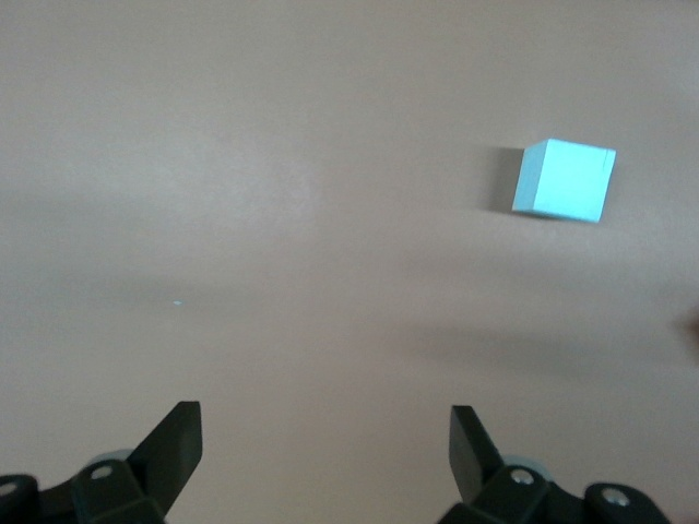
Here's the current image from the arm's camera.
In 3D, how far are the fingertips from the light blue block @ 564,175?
~31.3 cm
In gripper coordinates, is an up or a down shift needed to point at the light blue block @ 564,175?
up
